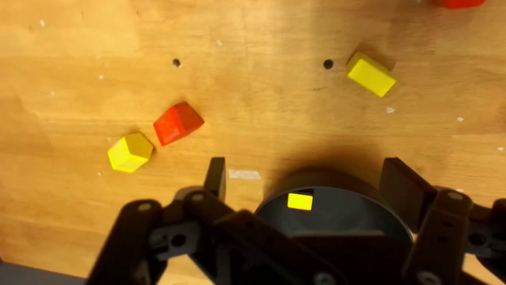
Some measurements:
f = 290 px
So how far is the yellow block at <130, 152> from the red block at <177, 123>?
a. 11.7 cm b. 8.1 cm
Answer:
b
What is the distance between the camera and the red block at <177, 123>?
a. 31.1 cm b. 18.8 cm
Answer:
a
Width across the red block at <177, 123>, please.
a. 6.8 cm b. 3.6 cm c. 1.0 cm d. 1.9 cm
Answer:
b
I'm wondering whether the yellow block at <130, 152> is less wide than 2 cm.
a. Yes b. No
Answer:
b
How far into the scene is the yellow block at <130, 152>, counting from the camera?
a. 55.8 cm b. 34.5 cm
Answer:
b
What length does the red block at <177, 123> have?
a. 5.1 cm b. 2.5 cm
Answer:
a
